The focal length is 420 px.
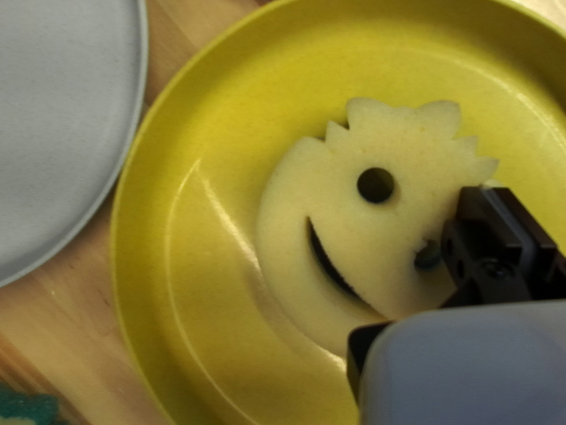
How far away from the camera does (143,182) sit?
0.640 feet

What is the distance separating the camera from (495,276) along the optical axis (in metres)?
0.11

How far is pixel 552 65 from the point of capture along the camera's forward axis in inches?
6.70

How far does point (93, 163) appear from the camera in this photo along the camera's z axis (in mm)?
210

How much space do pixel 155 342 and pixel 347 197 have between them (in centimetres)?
12.1

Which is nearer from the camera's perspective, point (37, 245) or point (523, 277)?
point (523, 277)

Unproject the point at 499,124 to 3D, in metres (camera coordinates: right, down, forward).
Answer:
(0.100, -0.040, 0.187)

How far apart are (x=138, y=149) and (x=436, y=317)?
149mm

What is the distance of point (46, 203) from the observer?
0.707 feet

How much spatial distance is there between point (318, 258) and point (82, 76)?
0.14 meters

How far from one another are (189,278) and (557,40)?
0.19m

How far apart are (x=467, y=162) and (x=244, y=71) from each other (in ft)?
0.35

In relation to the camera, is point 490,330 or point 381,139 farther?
point 381,139

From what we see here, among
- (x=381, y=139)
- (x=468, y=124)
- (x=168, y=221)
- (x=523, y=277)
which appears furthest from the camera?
(x=168, y=221)

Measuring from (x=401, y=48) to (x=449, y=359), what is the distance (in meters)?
0.16

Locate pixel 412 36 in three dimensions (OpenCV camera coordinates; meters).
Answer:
(0.059, -0.079, 0.186)

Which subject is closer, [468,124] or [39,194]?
[468,124]

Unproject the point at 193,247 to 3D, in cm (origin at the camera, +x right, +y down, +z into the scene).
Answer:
(-4.4, 1.7, 21.1)

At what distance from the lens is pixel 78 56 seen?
0.672ft

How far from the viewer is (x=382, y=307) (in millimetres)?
156

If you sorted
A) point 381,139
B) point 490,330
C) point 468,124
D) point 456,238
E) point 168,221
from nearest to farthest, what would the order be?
point 490,330 → point 456,238 → point 381,139 → point 468,124 → point 168,221

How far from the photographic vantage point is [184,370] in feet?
0.71

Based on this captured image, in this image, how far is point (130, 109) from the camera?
19.6 centimetres
